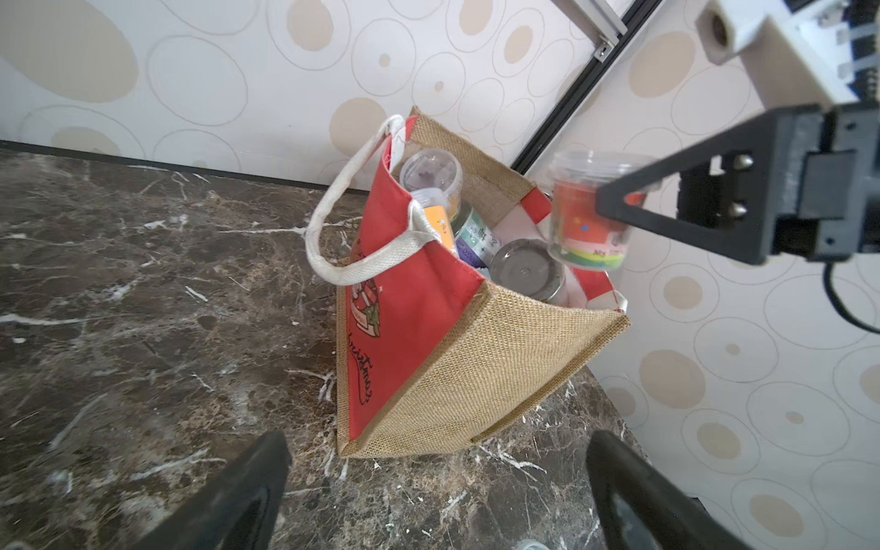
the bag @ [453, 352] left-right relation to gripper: right
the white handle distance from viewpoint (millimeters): 204
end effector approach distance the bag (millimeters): 108
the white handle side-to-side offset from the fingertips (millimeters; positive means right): -11
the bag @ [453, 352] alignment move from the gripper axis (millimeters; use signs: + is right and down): [12, 56]
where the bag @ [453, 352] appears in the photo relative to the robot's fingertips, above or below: above
